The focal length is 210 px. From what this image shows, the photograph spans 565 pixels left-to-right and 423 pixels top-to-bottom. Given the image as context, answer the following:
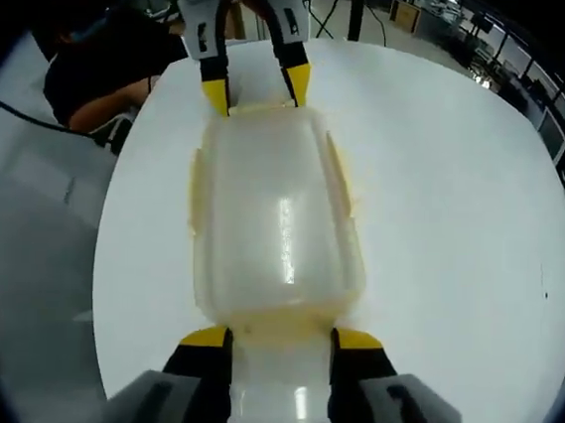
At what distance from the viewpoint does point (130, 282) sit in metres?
0.133

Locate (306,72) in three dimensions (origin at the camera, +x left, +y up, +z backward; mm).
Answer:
(-21, 123, -154)

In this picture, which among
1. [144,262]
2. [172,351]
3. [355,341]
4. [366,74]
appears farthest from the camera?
[366,74]

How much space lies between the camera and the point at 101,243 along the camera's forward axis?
149mm

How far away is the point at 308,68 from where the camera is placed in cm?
15.0

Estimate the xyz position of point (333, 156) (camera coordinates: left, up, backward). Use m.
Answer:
(-0.041, 0.045, -0.162)

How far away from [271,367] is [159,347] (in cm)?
8.8

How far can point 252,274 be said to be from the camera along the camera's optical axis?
12.3 centimetres

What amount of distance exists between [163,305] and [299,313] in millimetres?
101

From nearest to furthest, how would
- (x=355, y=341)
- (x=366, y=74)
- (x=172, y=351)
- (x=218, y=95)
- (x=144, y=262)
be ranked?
(x=355, y=341)
(x=172, y=351)
(x=144, y=262)
(x=218, y=95)
(x=366, y=74)

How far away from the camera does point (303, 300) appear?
116 millimetres

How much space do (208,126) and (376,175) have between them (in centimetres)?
16.5

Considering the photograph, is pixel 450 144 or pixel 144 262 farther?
pixel 450 144

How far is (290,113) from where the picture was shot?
18.4 centimetres

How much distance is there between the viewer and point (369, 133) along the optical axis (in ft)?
0.588

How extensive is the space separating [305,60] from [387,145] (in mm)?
108

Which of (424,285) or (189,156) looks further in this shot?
(189,156)

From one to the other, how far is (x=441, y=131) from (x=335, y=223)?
19.7cm

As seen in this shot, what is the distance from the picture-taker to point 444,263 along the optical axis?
0.418 feet

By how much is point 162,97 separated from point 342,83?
24.4 cm

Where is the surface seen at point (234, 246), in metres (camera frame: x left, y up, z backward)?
(0.031, -0.022, -0.130)

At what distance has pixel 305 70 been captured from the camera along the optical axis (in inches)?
5.99
